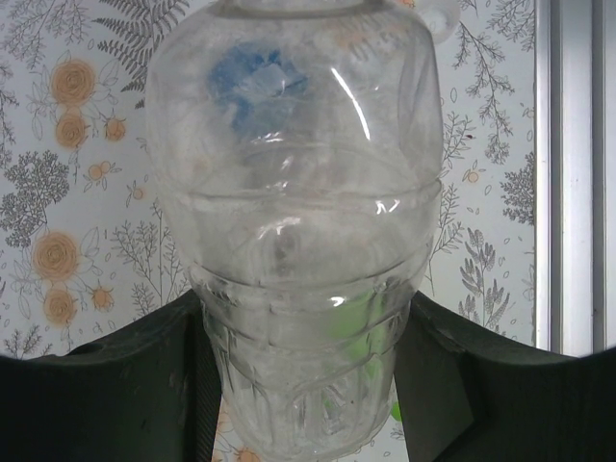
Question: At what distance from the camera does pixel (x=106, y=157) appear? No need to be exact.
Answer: ~12 in

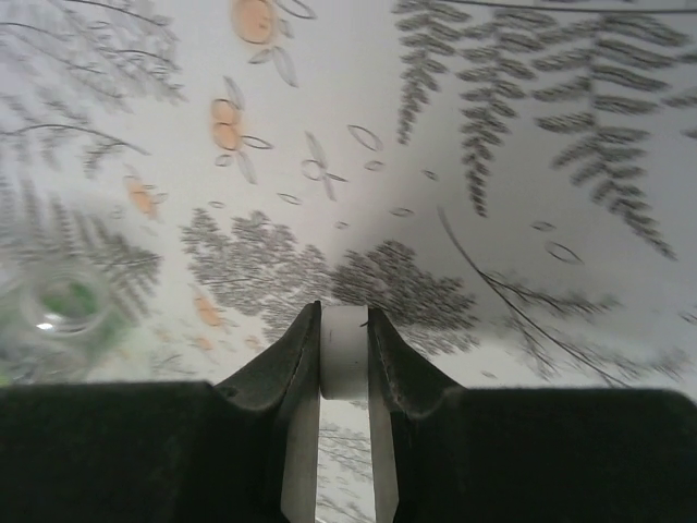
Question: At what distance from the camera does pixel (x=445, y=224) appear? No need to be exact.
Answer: ~5 in

